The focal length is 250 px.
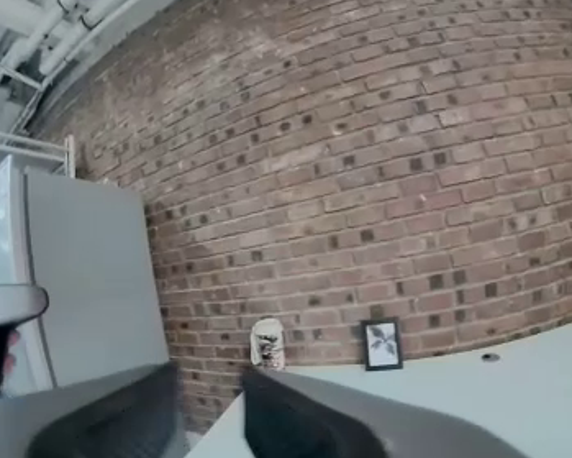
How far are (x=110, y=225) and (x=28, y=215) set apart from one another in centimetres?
28.4

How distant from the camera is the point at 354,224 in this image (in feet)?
2.526

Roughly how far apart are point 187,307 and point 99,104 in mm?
1200

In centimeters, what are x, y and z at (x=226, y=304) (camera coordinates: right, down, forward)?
(-20.3, 27.2, 84.7)

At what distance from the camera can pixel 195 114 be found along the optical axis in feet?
2.927

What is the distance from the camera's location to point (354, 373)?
27.13 inches

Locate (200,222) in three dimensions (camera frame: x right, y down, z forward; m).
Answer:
(-0.310, -0.027, 0.876)

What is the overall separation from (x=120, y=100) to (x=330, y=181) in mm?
1080

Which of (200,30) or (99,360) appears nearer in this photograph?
(99,360)

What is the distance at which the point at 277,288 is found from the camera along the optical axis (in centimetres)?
81.2

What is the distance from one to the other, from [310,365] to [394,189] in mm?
604

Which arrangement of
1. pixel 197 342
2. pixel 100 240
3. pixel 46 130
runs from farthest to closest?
pixel 46 130 → pixel 197 342 → pixel 100 240

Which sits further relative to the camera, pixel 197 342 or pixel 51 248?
pixel 197 342

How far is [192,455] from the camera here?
14.62 inches

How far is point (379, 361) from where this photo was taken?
686mm

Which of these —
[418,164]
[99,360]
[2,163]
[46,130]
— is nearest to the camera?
[2,163]

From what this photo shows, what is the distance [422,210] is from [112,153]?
1.292 metres

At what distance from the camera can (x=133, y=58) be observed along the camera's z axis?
984 millimetres

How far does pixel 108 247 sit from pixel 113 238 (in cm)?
3.8

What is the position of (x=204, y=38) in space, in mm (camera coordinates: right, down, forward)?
(-296, -828, 894)

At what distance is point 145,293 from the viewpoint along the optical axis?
778mm

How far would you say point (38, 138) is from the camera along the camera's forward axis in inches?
47.19

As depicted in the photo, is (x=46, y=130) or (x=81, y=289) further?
(x=46, y=130)
